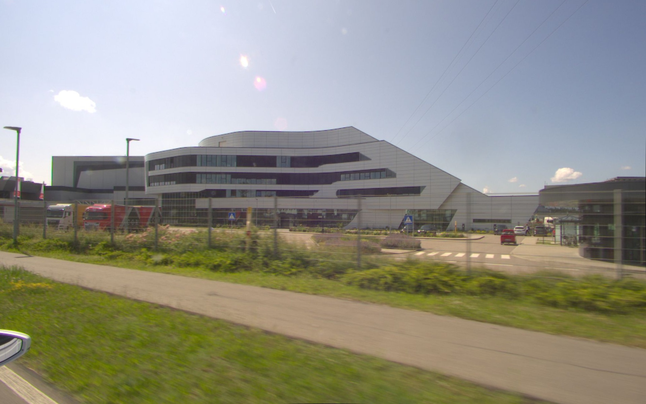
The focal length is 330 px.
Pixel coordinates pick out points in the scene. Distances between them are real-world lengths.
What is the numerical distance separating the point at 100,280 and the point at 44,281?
3.26 ft

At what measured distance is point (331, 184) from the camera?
3099 inches

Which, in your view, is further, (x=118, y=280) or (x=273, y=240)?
(x=273, y=240)

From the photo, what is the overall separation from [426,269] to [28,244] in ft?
55.7

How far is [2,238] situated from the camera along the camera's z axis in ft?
53.1

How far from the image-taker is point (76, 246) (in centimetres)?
1380

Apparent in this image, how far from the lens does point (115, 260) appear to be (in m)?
11.0

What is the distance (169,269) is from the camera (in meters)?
9.16

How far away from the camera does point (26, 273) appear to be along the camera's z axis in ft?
24.6

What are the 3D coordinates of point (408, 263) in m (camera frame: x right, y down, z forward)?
(1.94, 1.21, 7.49)

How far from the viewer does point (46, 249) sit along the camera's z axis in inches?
524

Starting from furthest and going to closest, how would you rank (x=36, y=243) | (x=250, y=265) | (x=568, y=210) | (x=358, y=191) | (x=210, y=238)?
(x=358, y=191) > (x=36, y=243) > (x=210, y=238) > (x=250, y=265) > (x=568, y=210)

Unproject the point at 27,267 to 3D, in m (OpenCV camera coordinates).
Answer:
(-8.28, 1.59, 9.24)

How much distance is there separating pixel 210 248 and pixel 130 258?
352cm

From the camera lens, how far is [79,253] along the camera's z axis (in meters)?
12.9

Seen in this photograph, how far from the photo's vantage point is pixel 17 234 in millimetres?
14774

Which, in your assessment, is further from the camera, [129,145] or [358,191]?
[358,191]

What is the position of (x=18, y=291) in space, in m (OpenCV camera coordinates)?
(-5.57, 1.46, 6.03)

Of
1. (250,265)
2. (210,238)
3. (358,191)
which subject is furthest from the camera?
(358,191)

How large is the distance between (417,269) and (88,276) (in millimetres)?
7775

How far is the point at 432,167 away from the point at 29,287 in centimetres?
6612

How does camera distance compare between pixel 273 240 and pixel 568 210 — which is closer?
pixel 568 210

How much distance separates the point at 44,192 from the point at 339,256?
97.1 m
